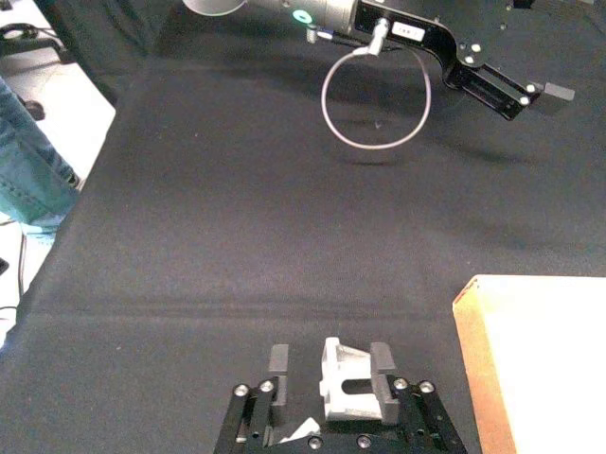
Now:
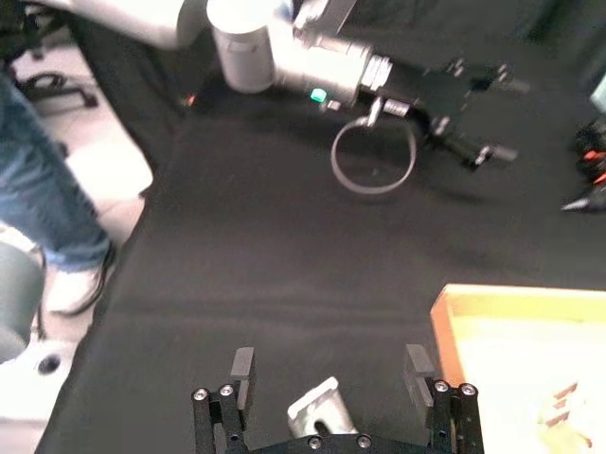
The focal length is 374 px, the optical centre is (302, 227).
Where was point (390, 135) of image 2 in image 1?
[398, 79]
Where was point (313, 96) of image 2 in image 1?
[296, 15]
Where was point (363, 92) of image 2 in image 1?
[362, 11]
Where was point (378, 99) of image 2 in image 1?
[383, 21]
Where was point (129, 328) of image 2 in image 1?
[57, 336]
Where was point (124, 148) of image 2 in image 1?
[105, 107]
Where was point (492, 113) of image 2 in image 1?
[523, 51]
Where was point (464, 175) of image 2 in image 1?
[490, 128]
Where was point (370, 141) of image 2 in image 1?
[372, 88]
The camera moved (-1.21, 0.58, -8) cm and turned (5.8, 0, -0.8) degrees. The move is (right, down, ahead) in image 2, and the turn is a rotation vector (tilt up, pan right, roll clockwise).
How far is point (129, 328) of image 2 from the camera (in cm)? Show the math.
In image 1: (57, 336)
Lens distortion: small
Without the rotation = (57, 336) rotated by (-5.8, 0, 0.8) degrees = (47, 375)
Parallax in x = 47 - 129 = -82 px
Pixels from centre = 47 - 302 = -255 px
Depth = (focal length · move right - pixels from centre · move ahead) / parallax = (374 · (-1.21) - (-255) · (-8)) / (-82) = (-452.54 - 2040) / (-82) = -2492.54 / (-82) = 30.4 cm
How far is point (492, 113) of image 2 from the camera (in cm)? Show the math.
In image 1: (523, 51)
Lens distortion: small
Without the rotation = (523, 51) rotated by (-5.8, 0, 0.8) degrees = (516, 98)
Parallax in x = 516 - 492 = 24 px
Pixels from centre = 516 - 302 = 214 px
Depth = (focal length · move right - pixels from centre · move ahead) / parallax = (374 · (-1.21) - 214 · (-8)) / 24 = (-452.54 - (-1712)) / 24 = 1259.46 / 24 = 52.5 cm
